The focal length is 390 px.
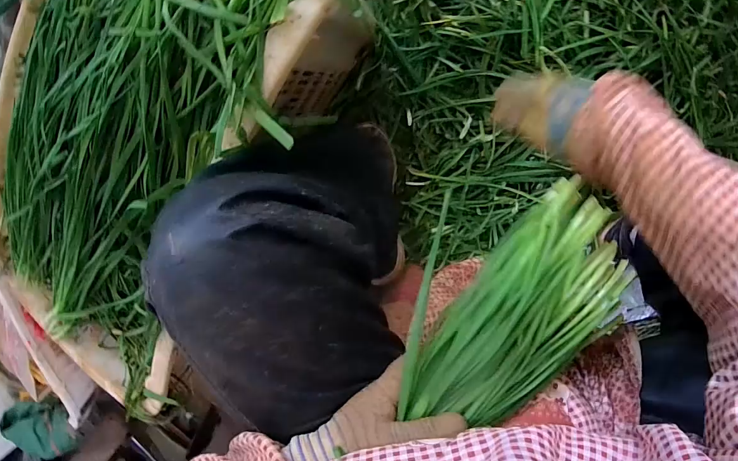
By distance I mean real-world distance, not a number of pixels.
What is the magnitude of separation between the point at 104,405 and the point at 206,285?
3.507 ft

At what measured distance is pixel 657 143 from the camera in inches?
8.15

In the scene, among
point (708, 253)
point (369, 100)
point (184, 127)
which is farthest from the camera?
point (369, 100)

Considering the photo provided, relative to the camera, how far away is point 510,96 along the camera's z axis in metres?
0.301

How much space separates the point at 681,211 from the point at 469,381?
0.620 feet

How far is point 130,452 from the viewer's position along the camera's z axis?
86.1cm

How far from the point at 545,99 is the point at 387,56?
1.204ft

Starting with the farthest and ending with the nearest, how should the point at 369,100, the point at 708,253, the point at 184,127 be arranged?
the point at 369,100 → the point at 184,127 → the point at 708,253

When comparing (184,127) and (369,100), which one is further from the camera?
(369,100)

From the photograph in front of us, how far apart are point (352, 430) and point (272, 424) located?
6.4cm

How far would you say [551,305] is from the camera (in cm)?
26.4

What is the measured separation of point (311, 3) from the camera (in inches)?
10.12

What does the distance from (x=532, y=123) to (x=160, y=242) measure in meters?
0.283

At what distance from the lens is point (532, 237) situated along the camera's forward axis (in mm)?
264

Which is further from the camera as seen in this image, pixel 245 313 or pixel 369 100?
pixel 369 100

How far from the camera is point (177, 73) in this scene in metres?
0.318

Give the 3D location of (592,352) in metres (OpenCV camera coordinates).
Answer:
(0.236, 0.129, 0.350)

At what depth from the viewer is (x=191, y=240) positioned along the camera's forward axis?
21.1cm

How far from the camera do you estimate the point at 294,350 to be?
0.245 m

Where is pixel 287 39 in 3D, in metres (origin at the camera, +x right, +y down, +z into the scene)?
(-0.067, -0.147, 0.271)

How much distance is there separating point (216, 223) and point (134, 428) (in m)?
1.054

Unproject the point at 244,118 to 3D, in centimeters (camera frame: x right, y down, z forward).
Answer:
(-10.2, -9.0, 29.4)
